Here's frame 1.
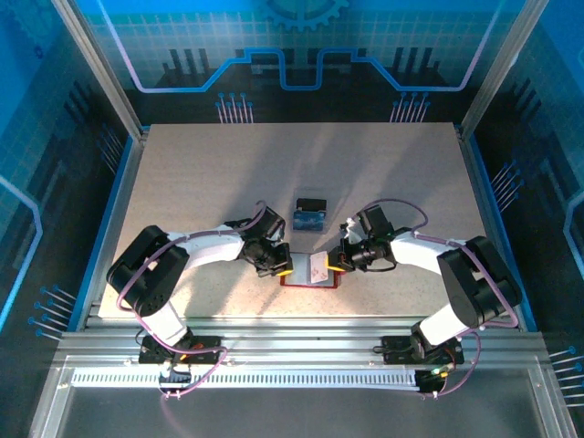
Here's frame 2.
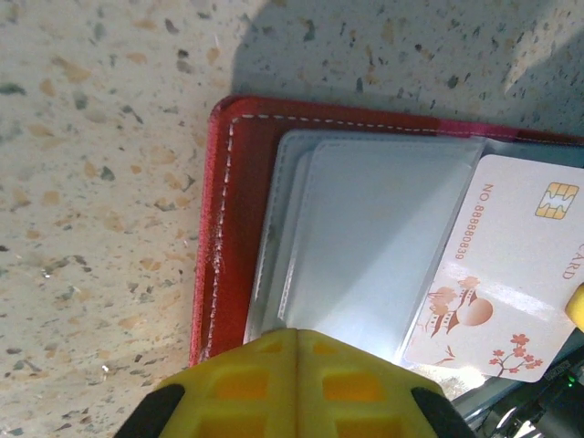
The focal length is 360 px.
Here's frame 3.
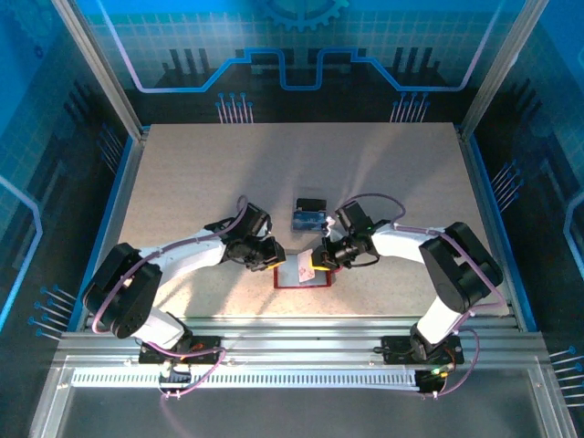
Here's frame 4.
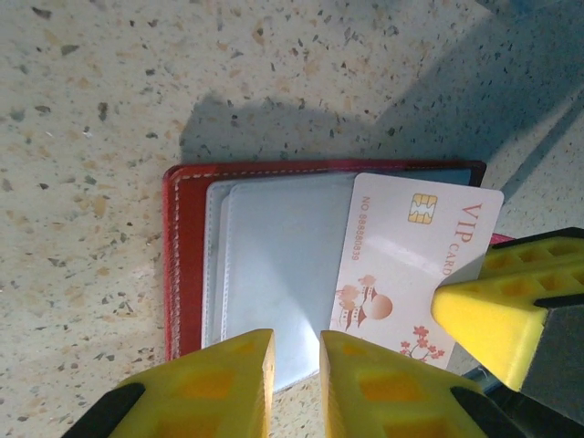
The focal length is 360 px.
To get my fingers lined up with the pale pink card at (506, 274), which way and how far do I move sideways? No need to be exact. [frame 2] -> 7 centimeters right
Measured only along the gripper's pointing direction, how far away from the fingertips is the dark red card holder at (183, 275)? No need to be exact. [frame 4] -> 2 centimeters
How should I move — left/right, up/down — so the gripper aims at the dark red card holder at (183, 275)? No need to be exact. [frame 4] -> 3 centimeters left and 1 centimeter up
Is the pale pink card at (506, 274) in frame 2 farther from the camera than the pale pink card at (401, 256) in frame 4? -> no
